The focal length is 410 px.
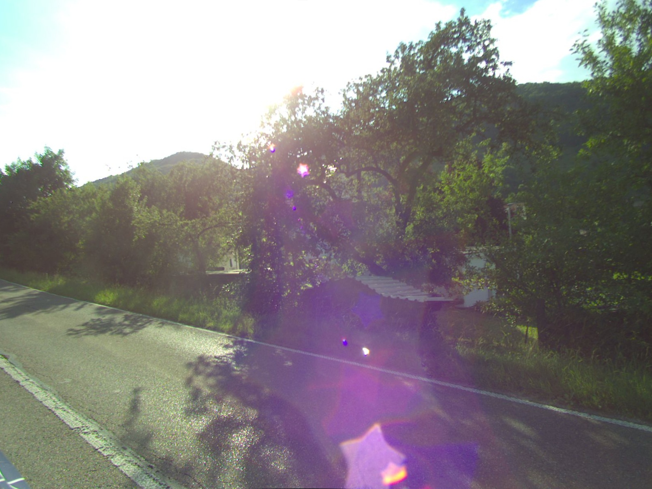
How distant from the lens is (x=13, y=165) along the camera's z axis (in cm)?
2757

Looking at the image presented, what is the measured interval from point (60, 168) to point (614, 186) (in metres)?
34.4

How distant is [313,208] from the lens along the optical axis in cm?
890

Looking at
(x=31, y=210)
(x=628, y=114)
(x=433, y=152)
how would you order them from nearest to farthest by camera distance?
(x=628, y=114) < (x=433, y=152) < (x=31, y=210)

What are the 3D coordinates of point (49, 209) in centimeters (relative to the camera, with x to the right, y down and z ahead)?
(-1685, -207, 2398)

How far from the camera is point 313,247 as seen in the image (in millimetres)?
9375

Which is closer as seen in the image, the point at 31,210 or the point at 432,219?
the point at 432,219

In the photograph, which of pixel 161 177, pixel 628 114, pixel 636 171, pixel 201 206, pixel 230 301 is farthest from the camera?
pixel 161 177

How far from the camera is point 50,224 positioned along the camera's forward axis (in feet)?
70.8

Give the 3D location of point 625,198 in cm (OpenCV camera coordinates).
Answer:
(349, -53, 494)

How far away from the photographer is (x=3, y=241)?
27123mm

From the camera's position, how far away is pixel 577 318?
6201mm

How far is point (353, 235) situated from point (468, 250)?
13.1 feet

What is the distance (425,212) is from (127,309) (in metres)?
8.50

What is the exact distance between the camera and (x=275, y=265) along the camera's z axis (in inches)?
411

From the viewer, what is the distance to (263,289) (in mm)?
10297

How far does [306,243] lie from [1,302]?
9.49 m

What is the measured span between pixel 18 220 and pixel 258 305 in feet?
72.1

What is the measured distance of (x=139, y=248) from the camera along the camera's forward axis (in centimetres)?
1697

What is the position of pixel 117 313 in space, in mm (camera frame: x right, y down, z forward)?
(-4900, 1568, 9330)

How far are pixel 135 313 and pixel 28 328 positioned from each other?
2.27 metres

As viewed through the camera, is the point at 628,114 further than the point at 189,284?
No

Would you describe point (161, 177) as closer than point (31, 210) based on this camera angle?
Yes
